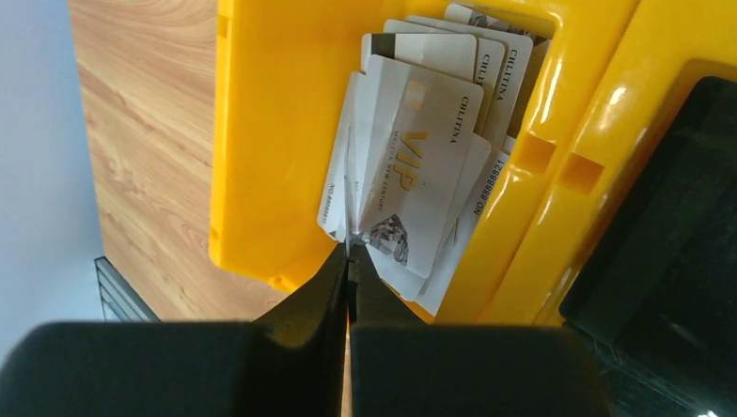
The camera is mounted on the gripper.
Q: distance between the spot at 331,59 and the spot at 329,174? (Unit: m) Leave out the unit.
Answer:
0.06
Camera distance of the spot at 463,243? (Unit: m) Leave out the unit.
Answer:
0.16
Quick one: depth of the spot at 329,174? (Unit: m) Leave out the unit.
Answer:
0.20
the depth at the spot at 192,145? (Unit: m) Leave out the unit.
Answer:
0.33
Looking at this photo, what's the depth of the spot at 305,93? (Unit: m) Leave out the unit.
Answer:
0.17
